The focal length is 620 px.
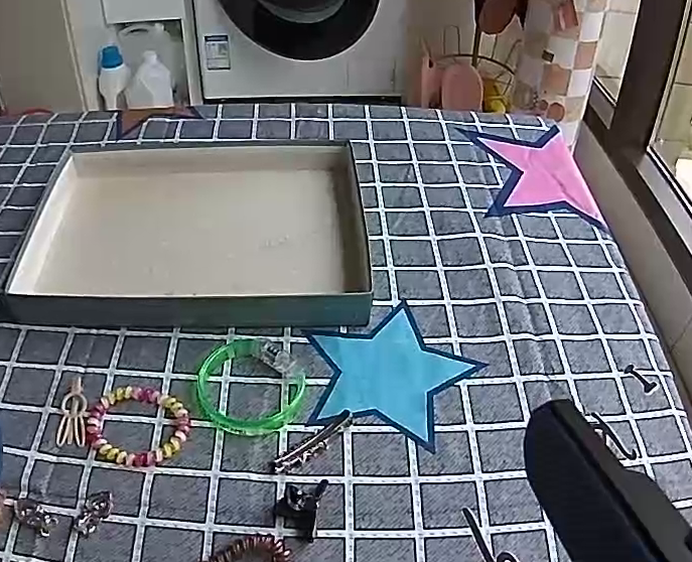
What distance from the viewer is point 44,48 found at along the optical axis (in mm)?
1241

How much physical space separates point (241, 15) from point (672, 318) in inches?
50.38

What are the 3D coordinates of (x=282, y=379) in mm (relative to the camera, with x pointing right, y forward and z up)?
(-44, 439, -71)

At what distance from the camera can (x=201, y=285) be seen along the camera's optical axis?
0.496 m

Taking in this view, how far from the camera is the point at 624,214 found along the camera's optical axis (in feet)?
4.554

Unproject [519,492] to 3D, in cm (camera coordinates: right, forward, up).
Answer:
(11.6, 38.2, -13.9)

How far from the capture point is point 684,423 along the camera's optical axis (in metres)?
0.419

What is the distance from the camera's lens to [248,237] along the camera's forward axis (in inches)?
21.20

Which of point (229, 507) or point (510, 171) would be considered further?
point (510, 171)

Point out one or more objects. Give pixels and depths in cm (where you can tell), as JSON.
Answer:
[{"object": "shallow tray", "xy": [192, 314], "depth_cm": 45.5}, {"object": "green bangle", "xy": [250, 387]}, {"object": "beaded bracelet", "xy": [139, 427]}, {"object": "small black clip", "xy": [300, 506], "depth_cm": 35.8}]

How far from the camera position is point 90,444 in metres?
0.388

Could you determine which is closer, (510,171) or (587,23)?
(510,171)

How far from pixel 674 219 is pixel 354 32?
0.847m

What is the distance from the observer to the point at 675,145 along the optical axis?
1.335 metres

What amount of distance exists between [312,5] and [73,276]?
3.830ft

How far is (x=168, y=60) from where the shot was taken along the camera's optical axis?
163.3cm

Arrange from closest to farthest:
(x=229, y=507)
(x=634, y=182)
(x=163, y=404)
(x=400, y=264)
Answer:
1. (x=229, y=507)
2. (x=163, y=404)
3. (x=400, y=264)
4. (x=634, y=182)

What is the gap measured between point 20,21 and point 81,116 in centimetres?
74.7
